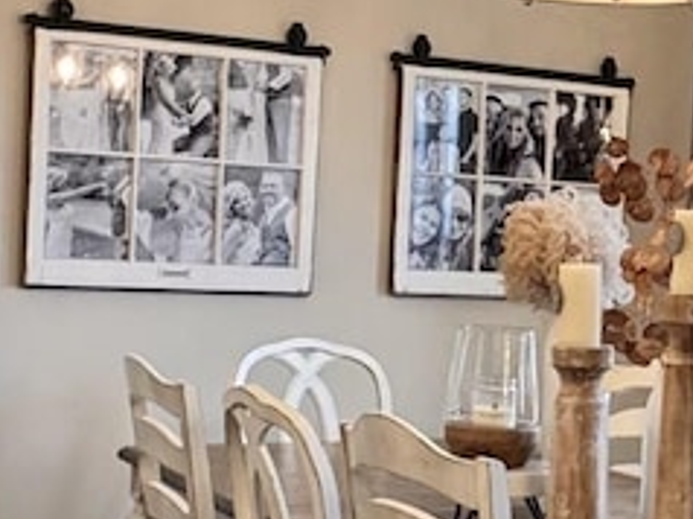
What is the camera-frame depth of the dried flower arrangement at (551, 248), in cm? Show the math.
Edge pixels: (554, 193), (554, 312)
Real size parallel to the image plane ≈ 22.0 cm
Size in the image = 312 − 193 = 119 px
Focal length ≈ 1600 px
Depth = focal length × real size ÷ size in the image = 1600 × 22.0 ÷ 119 = 295.8 cm
